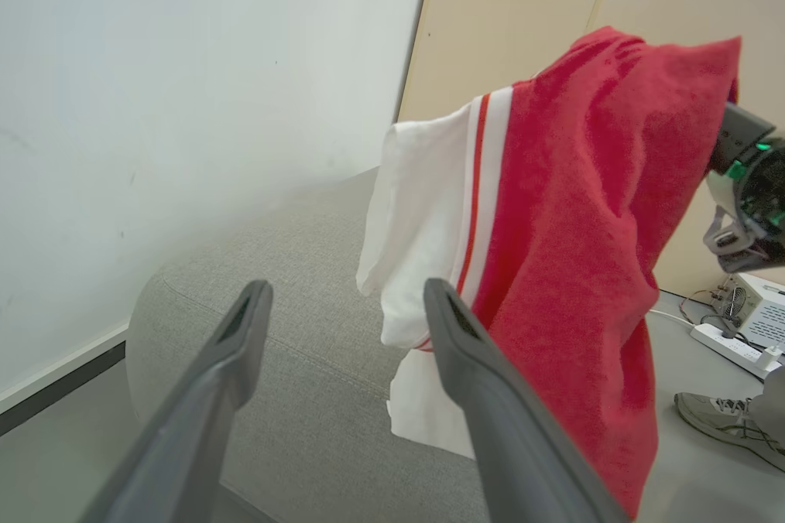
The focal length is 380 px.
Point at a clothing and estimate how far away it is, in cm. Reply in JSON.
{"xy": [583, 148], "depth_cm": 15.6}
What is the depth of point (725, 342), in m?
1.086
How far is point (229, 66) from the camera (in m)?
0.707
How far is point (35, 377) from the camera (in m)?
0.568
